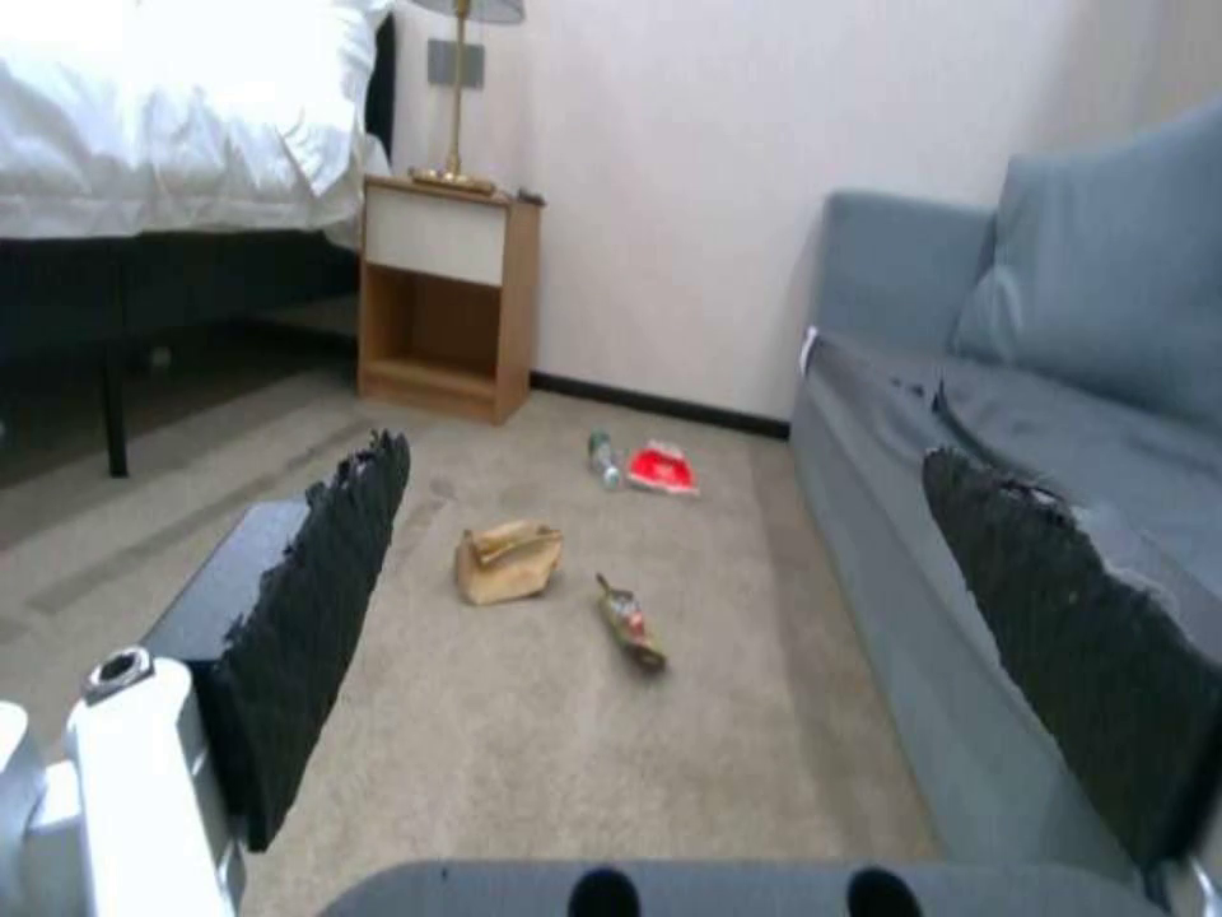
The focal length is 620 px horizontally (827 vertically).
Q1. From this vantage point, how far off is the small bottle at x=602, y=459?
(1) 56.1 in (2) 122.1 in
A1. 1

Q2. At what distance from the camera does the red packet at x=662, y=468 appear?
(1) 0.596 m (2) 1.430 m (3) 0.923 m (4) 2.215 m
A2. 2

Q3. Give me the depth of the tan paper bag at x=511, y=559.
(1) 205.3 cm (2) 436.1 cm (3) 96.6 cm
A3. 3

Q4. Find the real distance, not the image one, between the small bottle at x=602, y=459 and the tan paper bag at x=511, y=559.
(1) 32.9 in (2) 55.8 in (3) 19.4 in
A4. 3

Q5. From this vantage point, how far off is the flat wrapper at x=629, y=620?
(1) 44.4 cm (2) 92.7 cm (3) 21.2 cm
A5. 2

